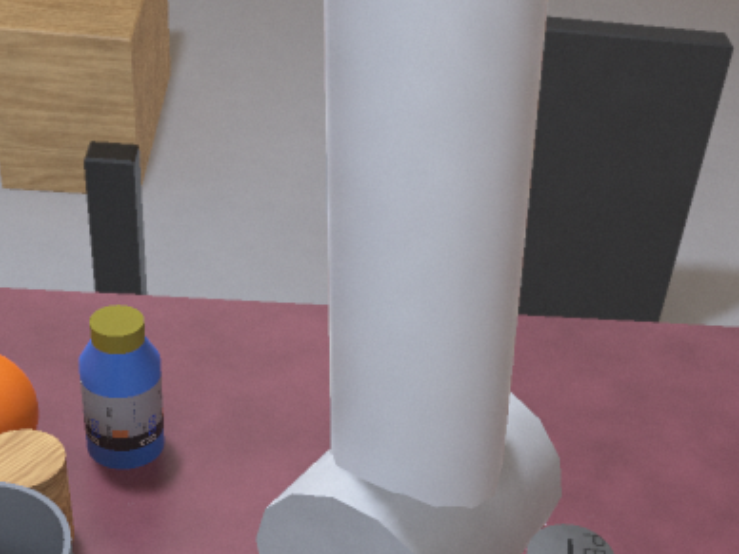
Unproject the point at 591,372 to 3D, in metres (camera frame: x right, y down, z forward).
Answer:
(0.159, 0.068, 0.851)

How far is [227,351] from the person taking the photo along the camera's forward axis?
84.2 cm

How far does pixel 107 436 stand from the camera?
0.725 meters

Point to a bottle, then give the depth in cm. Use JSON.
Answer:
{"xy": [120, 391], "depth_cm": 70.5}

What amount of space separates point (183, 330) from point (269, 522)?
1.033ft

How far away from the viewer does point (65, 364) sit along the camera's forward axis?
81.8 centimetres

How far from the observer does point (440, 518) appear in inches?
20.98

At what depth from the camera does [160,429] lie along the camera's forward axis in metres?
0.744

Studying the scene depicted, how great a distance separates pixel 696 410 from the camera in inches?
32.43

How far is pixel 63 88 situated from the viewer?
2404mm

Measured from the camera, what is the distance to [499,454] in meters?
0.551

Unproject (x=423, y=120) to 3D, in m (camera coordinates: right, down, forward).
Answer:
(0.020, -0.056, 0.437)
